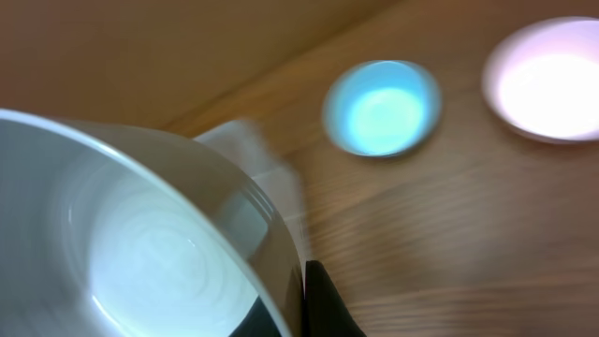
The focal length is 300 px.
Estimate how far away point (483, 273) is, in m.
0.304
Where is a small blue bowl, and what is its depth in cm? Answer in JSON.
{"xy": [384, 97], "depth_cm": 39.8}
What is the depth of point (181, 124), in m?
0.583
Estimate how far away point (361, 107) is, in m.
0.408
